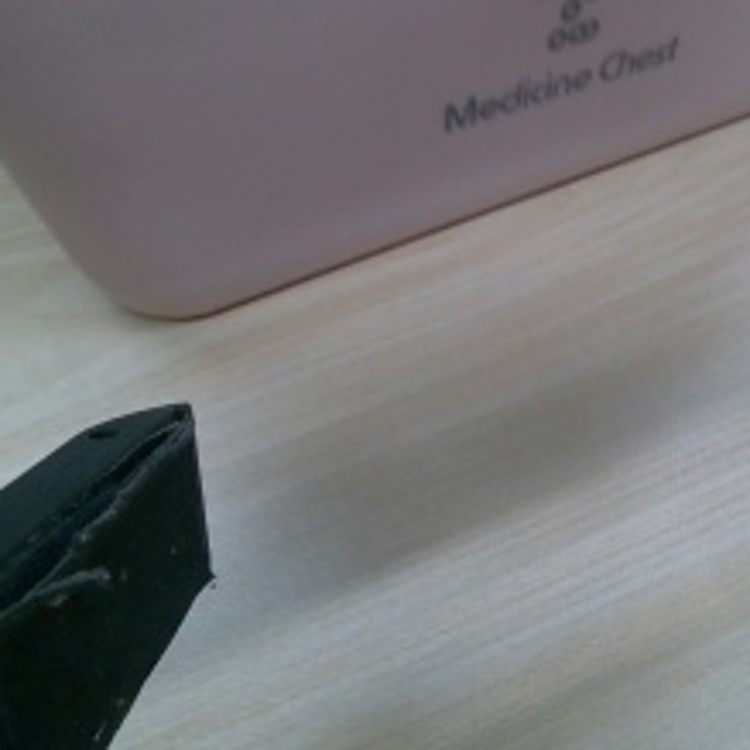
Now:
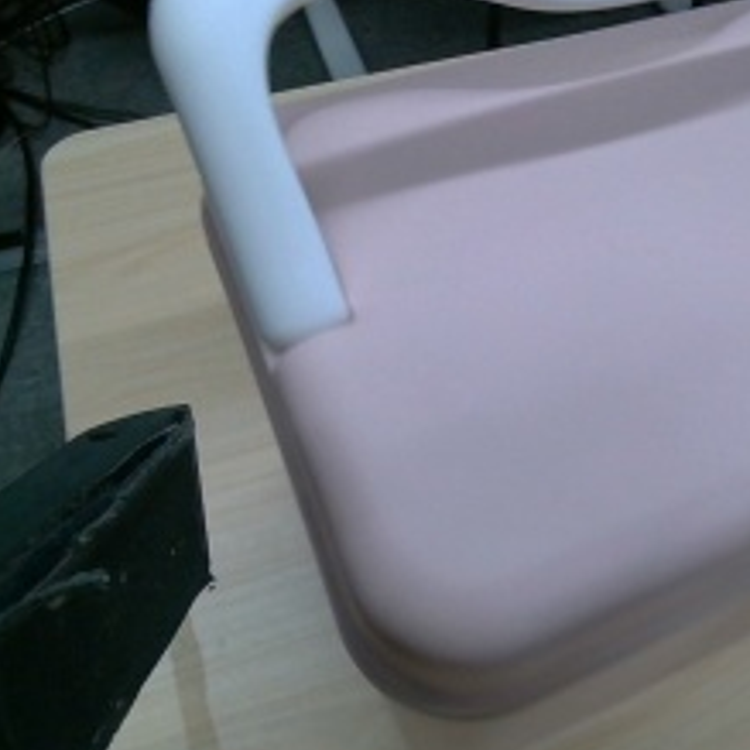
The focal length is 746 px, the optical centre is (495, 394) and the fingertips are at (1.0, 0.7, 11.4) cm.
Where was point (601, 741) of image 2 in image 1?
[395, 290]
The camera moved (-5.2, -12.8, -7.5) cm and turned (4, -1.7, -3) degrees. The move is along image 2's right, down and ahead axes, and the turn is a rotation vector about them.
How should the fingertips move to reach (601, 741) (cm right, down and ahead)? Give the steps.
In image 1: (395, 290)
Lens distortion: small
Without the rotation = (395, 290) rotated by (-4, 1.7, 3) degrees = (422, 338)
Shift in y = 338 - 741 = -403 px
Pixels from centre = 338 - 394 = -56 px
Depth = (focal length * move down - pixels from centre * move ahead) / shift = (746 * (-12.8) - (-56) * (-7.5)) / (-403) = (-9548.8 - 420) / (-403) = -9968.8 / (-403) = 24.7 cm
Right of the camera = (x - centre x) * depth / focal length = (601 - 495) * 24.7 / 746 = 3.5 cm
Down from the camera = (y - centre y) * depth / focal length = (741 - 394) * 24.7 / 746 = 11.5 cm
Offset = (right, down, depth) - fingertips = (3.5, 11.5, 24.7) - (1.0, 0.7, 11.4) = (2.5, 10.8, 13.3) cm
Between the fingers? no
